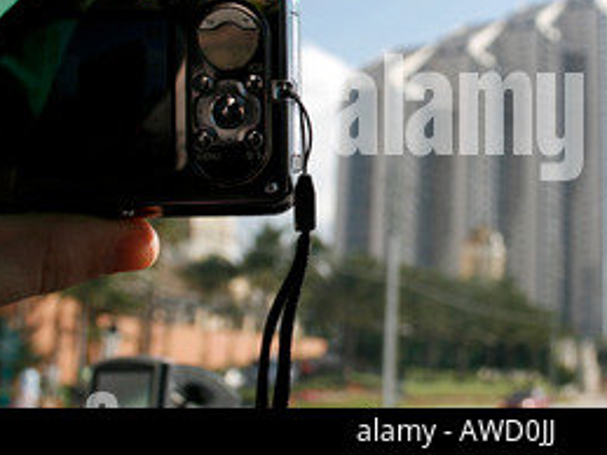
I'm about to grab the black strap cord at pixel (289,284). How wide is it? 4mm
